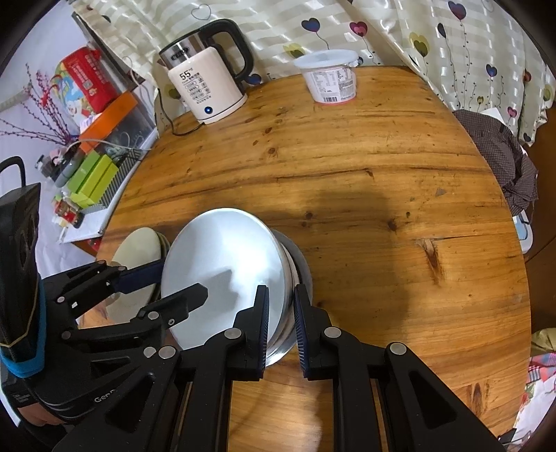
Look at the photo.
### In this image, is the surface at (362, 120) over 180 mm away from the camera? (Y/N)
Y

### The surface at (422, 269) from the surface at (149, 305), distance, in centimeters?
21.8 cm

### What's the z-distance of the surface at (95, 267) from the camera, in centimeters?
13.0 cm

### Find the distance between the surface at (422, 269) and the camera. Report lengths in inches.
6.4 in

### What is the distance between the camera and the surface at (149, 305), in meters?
0.111 m

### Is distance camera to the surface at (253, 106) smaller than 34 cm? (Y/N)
N

